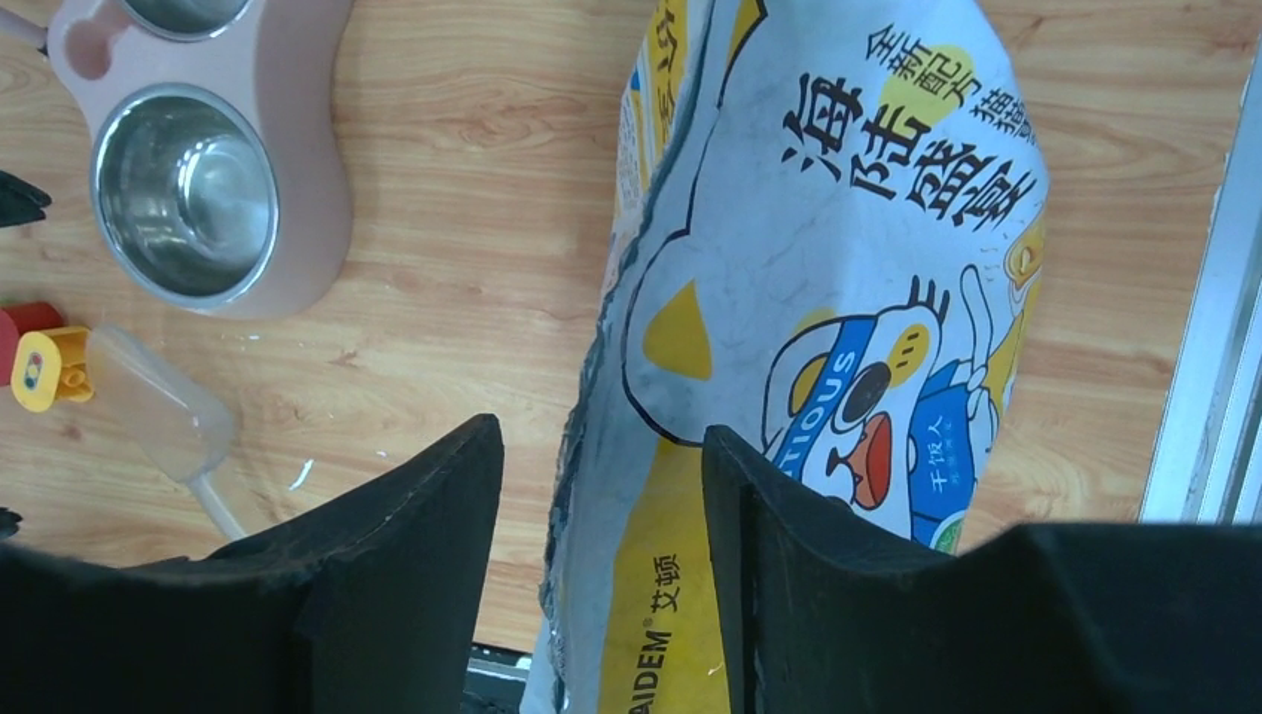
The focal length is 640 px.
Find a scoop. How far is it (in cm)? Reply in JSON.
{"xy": [182, 424], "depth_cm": 44.3}
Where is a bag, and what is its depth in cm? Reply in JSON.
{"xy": [759, 145], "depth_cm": 14.0}
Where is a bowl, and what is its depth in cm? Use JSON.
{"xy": [186, 201], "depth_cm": 42.7}
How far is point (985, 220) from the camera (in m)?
0.199
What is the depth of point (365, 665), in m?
0.079
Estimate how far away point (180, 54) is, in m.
0.369
